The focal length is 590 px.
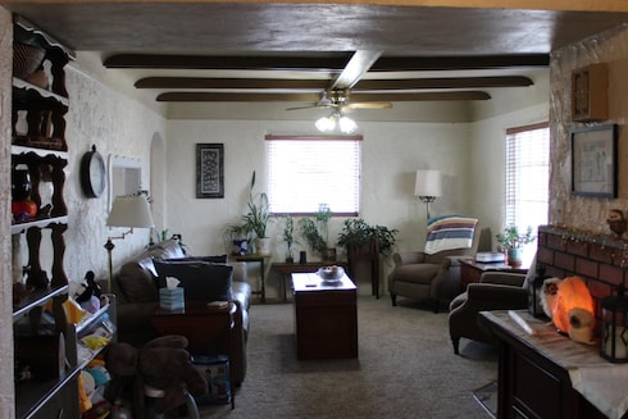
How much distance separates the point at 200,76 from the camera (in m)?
5.40

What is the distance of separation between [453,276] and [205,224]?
287 cm

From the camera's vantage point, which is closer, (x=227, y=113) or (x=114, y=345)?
(x=114, y=345)

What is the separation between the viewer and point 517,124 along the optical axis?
594cm

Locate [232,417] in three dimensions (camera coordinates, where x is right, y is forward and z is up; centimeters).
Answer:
(-49, 358, -124)

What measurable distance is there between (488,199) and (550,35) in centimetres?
442

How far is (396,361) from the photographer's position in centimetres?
456

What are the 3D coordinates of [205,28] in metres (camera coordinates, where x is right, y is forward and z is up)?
(-0.43, 2.30, 0.71)

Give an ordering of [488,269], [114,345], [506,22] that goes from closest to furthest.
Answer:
[506,22] < [114,345] < [488,269]

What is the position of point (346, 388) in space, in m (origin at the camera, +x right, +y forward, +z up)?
(0.22, 4.00, -1.20)

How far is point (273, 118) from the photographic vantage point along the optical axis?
6944 millimetres

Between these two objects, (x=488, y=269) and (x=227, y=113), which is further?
(x=227, y=113)

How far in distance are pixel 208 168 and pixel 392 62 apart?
3134 millimetres

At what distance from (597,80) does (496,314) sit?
1109mm

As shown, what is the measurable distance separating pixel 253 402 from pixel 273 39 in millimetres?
2353

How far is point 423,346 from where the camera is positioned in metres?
4.96

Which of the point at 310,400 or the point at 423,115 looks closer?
the point at 310,400

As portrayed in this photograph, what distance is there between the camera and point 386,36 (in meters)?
2.44

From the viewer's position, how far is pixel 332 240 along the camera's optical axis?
7.05m

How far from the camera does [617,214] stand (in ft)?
7.44

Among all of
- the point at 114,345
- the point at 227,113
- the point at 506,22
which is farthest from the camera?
the point at 227,113

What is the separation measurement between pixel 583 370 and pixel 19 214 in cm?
212

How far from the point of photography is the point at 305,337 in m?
4.57
